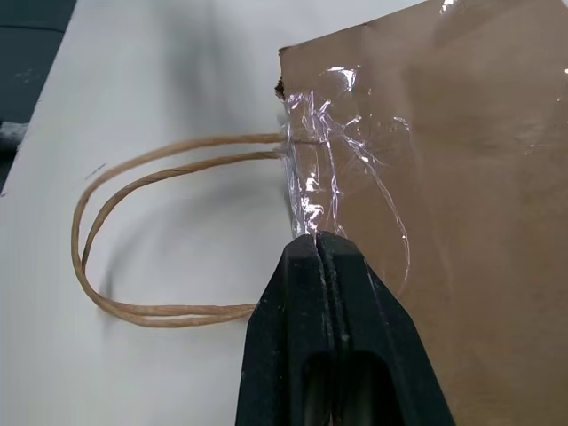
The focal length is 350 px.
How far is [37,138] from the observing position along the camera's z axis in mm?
186

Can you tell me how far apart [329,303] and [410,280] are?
44 mm

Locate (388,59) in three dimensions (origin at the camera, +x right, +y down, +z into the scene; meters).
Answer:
(0.043, -0.061, 0.136)

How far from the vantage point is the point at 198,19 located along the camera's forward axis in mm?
258

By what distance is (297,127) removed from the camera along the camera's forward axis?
0.13 metres

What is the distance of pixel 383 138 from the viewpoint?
4.84 inches

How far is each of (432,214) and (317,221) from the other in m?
0.04

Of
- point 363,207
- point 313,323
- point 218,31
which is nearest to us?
point 313,323

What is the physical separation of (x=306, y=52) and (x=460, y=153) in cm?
7.2

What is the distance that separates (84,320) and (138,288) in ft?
0.07

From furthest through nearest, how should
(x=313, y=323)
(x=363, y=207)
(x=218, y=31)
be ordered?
(x=218, y=31) → (x=363, y=207) → (x=313, y=323)

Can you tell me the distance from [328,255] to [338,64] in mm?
94

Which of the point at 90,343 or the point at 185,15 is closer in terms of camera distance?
the point at 90,343

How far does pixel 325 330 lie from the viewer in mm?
61

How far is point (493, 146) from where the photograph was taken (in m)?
0.12

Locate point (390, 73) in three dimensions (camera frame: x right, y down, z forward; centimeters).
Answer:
(4.3, -5.5, 13.4)

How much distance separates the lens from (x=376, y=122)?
0.413 ft

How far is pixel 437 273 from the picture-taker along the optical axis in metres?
0.10

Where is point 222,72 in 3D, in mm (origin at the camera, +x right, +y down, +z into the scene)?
(-37, -95, 232)

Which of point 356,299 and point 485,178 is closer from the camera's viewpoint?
point 356,299

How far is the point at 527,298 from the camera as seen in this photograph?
0.310 ft

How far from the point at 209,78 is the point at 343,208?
0.16 metres

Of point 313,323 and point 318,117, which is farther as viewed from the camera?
point 318,117
